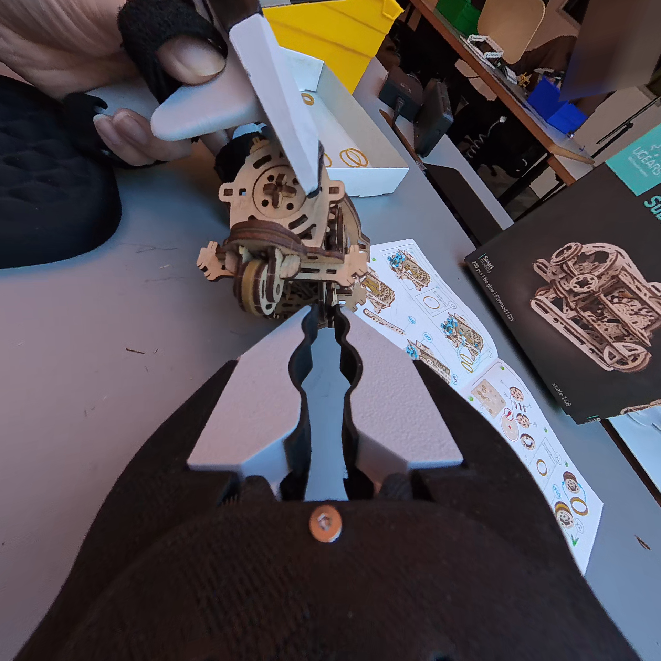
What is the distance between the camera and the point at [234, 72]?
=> 11.1 cm
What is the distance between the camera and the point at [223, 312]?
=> 17.3 cm
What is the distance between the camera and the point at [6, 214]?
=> 12.7 cm
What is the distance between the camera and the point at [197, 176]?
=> 21.3 cm
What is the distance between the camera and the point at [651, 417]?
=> 35.1 cm
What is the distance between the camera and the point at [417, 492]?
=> 6.1 cm
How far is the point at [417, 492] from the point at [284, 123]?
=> 12.1 cm
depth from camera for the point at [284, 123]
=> 9.8 cm
